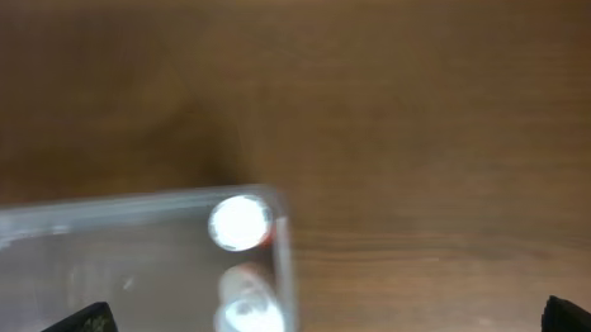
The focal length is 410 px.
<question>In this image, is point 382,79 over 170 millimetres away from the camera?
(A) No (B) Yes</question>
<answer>B</answer>
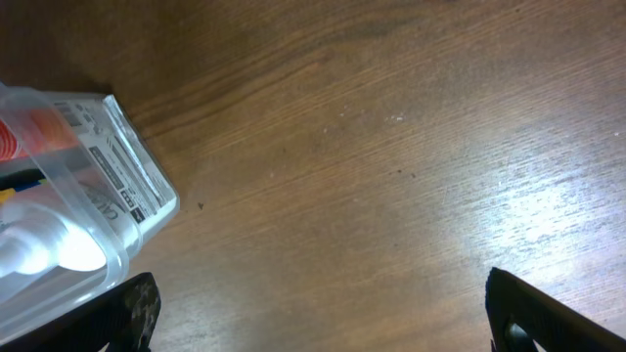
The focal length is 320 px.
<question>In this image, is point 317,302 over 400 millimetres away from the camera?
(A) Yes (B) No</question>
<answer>B</answer>
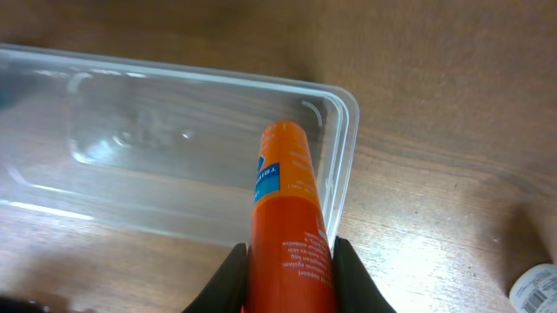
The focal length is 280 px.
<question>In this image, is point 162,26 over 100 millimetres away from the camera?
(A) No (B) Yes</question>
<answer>B</answer>
